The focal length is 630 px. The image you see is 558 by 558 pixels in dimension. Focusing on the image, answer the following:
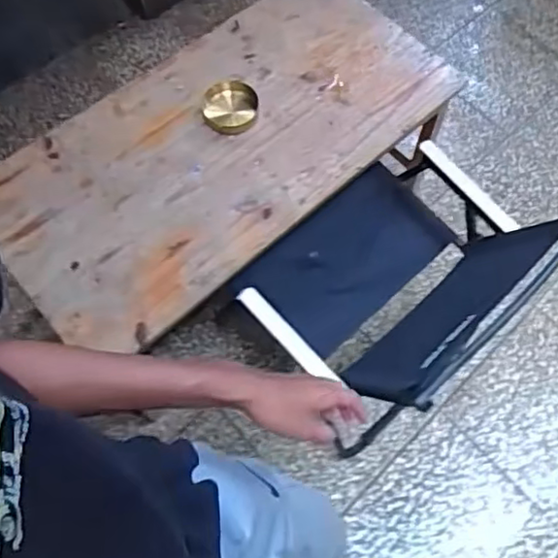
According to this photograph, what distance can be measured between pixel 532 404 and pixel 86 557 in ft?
4.64

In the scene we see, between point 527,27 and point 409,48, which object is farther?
point 527,27

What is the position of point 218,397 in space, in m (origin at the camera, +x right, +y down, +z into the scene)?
(-0.057, 0.113, 0.644)

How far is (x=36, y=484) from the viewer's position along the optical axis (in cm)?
36.4

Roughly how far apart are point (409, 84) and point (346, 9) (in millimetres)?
250

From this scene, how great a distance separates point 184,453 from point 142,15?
1883mm

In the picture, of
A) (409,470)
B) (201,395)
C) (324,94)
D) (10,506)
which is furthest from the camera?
(409,470)

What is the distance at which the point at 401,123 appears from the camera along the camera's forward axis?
1299 mm

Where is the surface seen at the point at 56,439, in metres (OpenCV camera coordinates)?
(-0.129, 0.092, 0.395)

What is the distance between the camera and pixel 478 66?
196.1 centimetres

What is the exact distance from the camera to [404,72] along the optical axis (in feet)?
4.45

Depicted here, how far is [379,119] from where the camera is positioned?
1.31m

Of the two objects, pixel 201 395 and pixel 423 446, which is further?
pixel 423 446

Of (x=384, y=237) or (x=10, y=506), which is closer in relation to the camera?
(x=10, y=506)

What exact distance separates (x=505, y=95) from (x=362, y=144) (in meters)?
0.88

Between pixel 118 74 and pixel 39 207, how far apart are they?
946 millimetres

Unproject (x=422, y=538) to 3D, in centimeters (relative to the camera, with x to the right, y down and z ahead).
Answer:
(32.4, 56.7, 146.9)

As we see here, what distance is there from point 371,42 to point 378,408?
86.9cm

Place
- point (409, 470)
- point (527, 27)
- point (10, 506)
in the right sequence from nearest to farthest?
1. point (10, 506)
2. point (409, 470)
3. point (527, 27)

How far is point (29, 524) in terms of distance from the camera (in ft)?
1.15

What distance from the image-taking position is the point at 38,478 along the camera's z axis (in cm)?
36.5

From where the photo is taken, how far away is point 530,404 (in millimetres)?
1588

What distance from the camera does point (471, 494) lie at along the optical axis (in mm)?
1508
